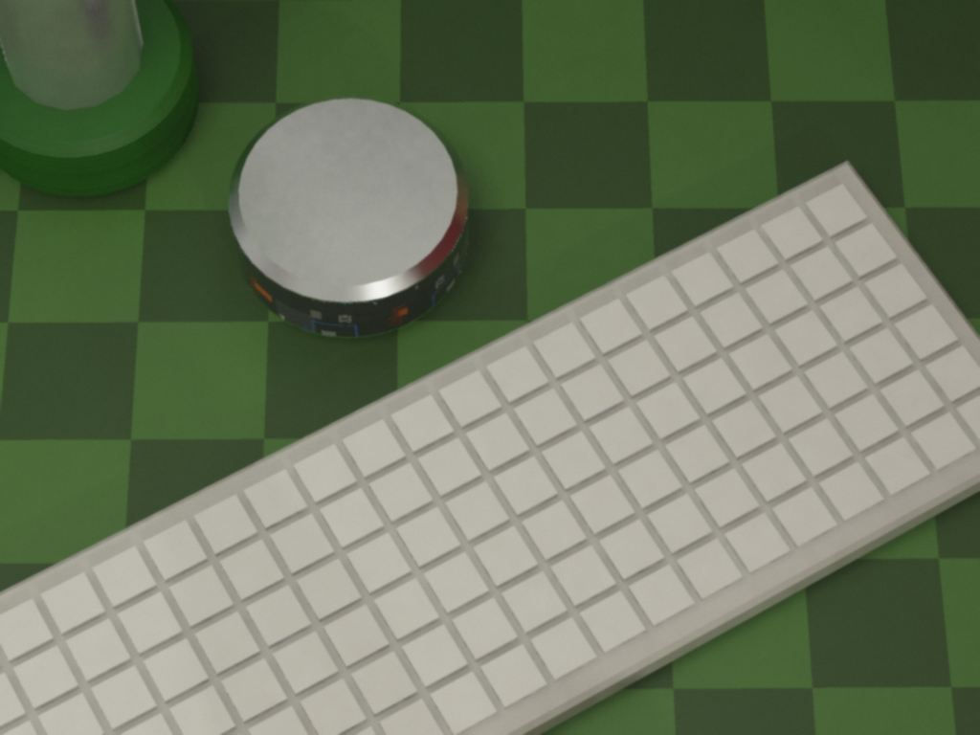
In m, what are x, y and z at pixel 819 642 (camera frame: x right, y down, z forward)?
(0.111, 0.093, 0.854)

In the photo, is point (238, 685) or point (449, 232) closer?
point (238, 685)

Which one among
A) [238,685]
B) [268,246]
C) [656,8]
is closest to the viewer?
[238,685]

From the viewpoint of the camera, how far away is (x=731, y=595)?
84.7cm

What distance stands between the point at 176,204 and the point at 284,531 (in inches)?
5.76

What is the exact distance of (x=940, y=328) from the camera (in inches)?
35.03

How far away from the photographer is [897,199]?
93.3cm

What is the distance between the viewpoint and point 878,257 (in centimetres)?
90.3

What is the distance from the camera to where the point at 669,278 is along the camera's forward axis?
2.958ft

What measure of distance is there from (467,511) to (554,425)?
44 mm

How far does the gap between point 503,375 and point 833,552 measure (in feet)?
0.42

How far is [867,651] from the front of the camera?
853 millimetres

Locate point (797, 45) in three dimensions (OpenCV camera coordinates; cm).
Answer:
(11.7, -12.3, 96.4)

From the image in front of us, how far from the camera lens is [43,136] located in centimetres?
90.2

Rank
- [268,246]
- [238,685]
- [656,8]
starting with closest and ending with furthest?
[238,685], [268,246], [656,8]

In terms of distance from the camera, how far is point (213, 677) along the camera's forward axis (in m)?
0.83

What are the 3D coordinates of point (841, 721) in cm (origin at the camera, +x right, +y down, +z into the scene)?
(11.7, 11.8, 84.2)

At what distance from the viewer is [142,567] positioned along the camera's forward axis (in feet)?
2.78

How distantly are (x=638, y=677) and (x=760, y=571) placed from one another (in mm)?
54

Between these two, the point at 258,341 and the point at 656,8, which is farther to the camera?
the point at 656,8

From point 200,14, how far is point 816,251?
254 mm

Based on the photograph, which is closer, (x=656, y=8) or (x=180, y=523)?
(x=180, y=523)

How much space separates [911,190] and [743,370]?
0.357 ft
